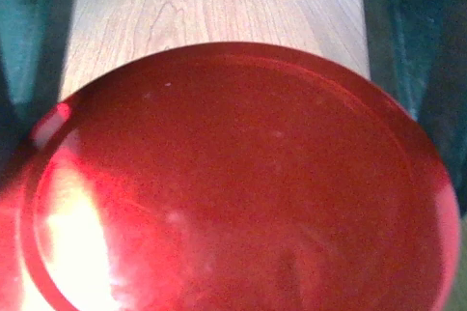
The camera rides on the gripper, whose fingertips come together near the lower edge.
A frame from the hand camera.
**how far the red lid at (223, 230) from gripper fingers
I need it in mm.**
About 54 mm

